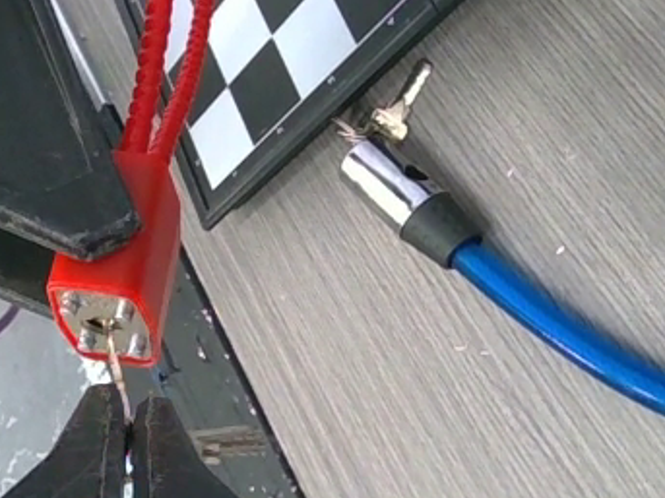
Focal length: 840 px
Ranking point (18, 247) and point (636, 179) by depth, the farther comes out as point (636, 179).
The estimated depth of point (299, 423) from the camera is 40.9 centimeters.
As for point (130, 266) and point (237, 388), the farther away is point (237, 388).
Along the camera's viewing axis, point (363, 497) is 38.4 centimeters out.
